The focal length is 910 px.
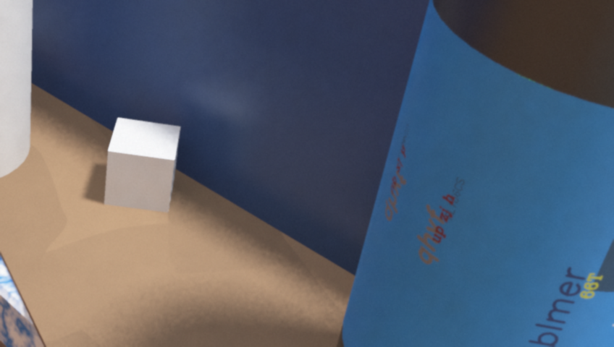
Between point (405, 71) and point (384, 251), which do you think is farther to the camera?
point (405, 71)

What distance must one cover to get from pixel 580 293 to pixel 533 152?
1.63 inches

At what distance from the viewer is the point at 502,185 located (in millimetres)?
216

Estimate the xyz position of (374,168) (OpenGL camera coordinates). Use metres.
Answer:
(0.026, 0.002, -0.357)

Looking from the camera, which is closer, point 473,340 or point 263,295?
point 473,340

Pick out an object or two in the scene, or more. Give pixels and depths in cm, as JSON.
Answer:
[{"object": "cube", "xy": [141, 165], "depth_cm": 38.3}]

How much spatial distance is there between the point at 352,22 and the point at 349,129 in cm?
4.3

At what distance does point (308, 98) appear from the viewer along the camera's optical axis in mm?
364

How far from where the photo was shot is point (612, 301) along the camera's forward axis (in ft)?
0.75

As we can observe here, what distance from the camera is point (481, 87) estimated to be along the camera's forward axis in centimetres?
21.2

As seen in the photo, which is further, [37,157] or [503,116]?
[37,157]

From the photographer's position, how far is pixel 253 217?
405 millimetres

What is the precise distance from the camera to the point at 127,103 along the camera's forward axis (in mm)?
429

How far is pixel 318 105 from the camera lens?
36.2 centimetres

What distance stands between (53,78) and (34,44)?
19 millimetres

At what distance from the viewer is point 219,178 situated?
1.348 ft

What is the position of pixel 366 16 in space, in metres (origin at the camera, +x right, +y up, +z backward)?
(0.022, 0.058, -0.334)

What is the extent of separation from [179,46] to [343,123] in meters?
0.09
